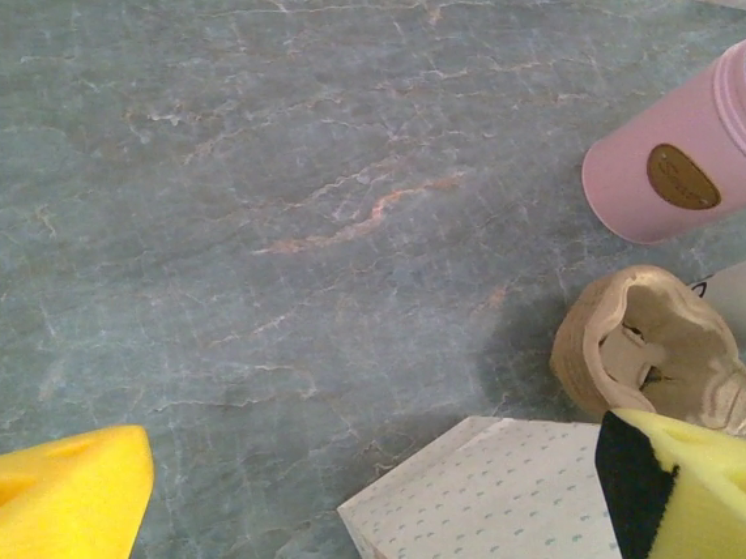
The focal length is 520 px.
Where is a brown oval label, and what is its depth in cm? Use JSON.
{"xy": [678, 180], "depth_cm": 36.3}
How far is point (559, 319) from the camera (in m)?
0.404
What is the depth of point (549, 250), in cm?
42.0
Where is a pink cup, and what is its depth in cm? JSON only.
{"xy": [699, 157], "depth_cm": 34.2}
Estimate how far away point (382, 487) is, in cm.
31.5
